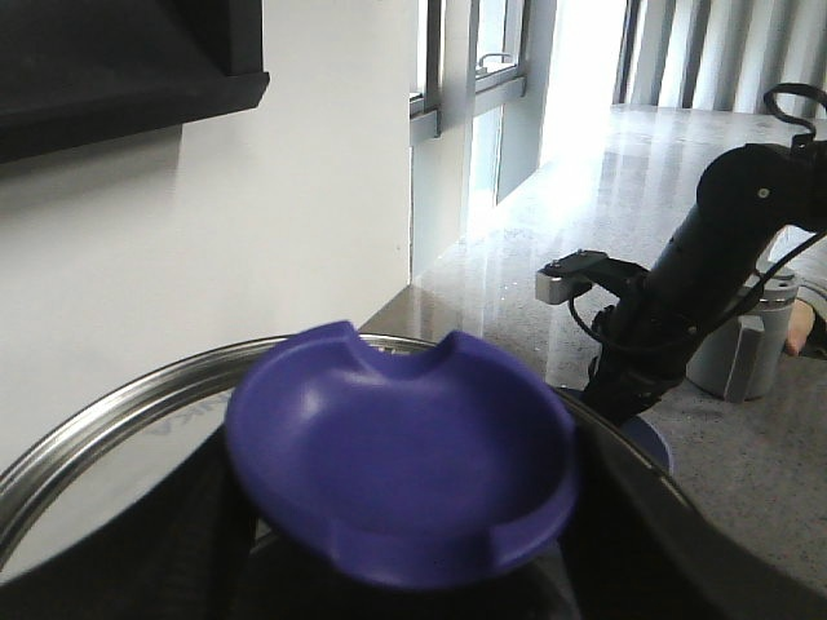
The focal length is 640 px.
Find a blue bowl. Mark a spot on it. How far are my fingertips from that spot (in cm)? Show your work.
Where the fingertips would meet: pixel (412, 465), depth ≈ 11.6 cm
Blue bowl: pixel (423, 468), depth ≈ 11.0 cm
Forward = object depth - fingertip depth = 11.0 - 11.6 = -0.6 cm
Right of the fingertips ≈ 0.2 cm
Down from the fingertips ≈ -0.1 cm
Straight-line distance = √(forward² + right² + down²) = √((-0.6)² + 0.2² + (-0.1)²) = 0.6 cm
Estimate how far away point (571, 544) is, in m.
0.107
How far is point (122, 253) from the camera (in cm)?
42.4
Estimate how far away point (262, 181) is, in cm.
54.2
